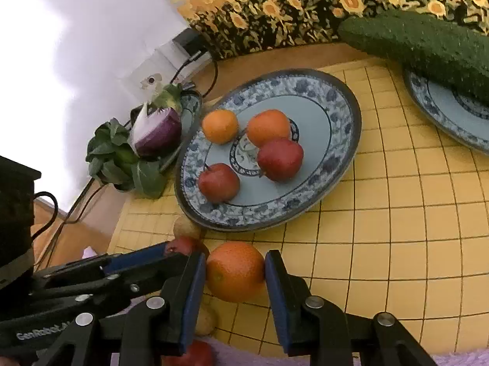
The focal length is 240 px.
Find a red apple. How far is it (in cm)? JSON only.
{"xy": [196, 365], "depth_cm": 11.3}
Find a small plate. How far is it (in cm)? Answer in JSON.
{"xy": [321, 108], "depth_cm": 18.7}
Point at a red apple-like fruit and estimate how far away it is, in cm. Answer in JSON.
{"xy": [217, 182], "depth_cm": 17.8}
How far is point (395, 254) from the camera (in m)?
0.113
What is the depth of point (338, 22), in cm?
21.5
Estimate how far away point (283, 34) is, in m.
0.276
